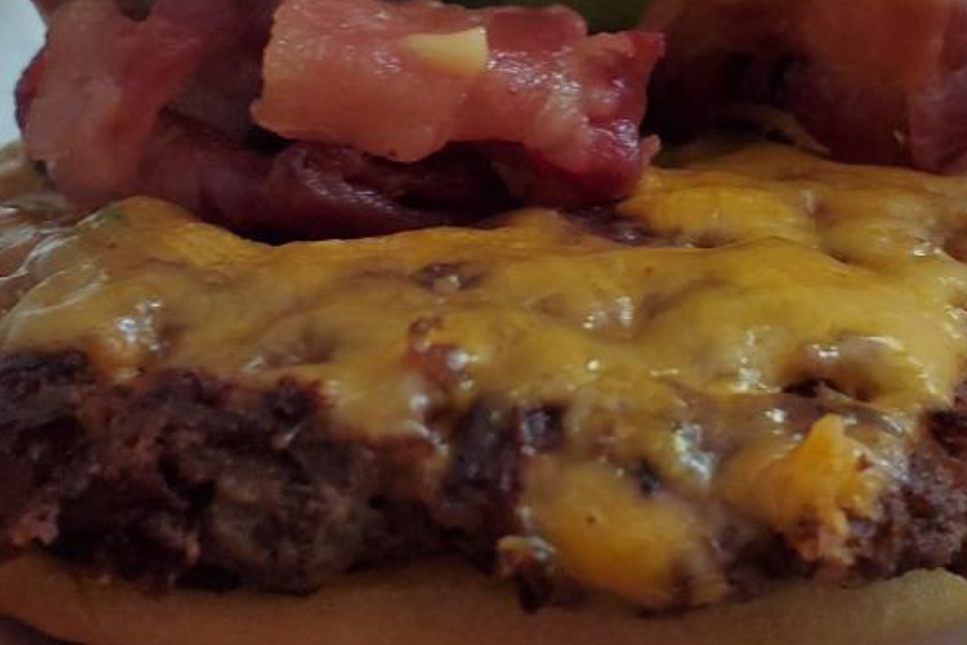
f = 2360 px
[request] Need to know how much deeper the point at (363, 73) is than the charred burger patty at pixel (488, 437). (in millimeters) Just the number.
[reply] 31
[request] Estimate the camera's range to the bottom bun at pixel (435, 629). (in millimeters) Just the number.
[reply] 193
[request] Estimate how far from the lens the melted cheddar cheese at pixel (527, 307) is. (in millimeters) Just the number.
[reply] 195
